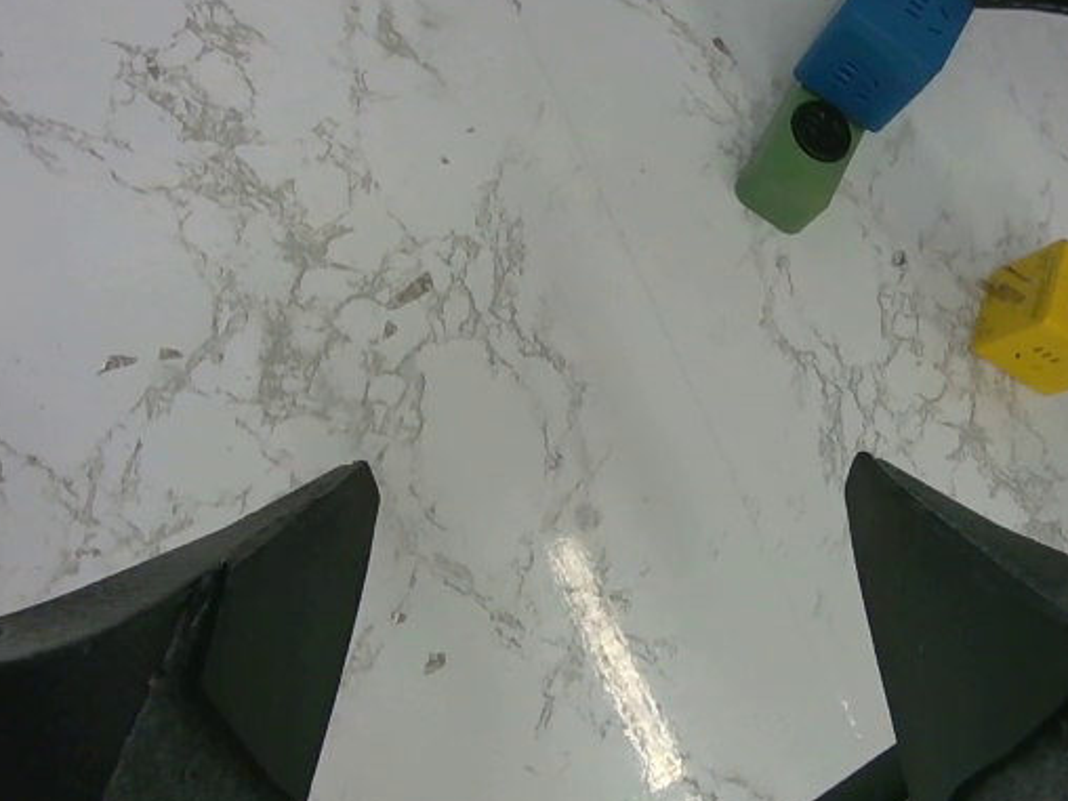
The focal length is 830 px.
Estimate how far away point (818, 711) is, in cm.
40.4
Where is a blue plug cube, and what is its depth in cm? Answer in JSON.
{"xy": [892, 34], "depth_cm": 40.2}
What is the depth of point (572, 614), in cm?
37.7
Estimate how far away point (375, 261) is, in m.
0.39
